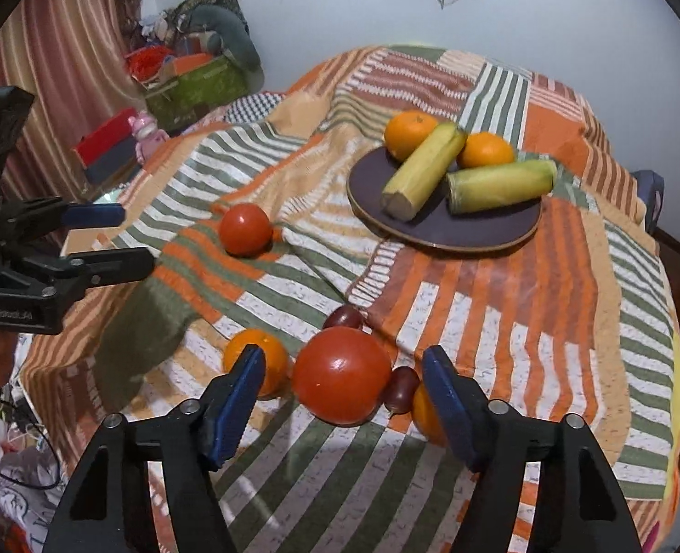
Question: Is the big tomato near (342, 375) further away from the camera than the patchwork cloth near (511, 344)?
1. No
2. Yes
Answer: 1

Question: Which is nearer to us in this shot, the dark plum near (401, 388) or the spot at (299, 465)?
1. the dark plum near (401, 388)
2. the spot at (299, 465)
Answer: 2

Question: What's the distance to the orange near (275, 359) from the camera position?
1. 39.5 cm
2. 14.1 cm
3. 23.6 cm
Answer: 2

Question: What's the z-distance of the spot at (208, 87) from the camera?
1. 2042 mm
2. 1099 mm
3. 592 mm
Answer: 2

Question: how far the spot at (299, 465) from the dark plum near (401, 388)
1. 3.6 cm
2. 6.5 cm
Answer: 2

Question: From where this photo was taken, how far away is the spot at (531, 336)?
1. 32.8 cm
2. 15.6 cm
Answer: 2

